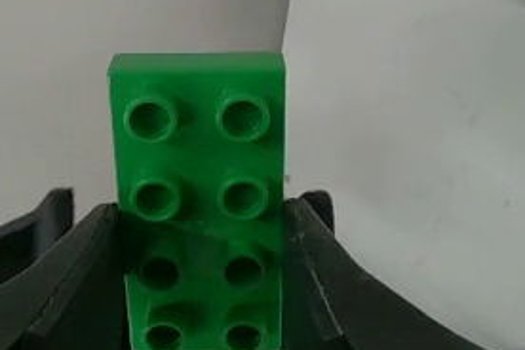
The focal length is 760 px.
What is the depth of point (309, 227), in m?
0.124
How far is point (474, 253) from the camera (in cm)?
51.3
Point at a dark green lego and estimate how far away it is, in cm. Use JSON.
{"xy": [196, 115], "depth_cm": 13.5}
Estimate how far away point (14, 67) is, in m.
0.733
